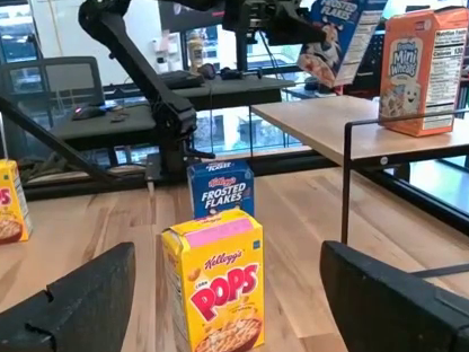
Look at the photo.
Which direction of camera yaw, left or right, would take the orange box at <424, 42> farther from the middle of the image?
Left.
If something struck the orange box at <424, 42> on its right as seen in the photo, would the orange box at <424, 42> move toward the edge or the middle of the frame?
The middle.
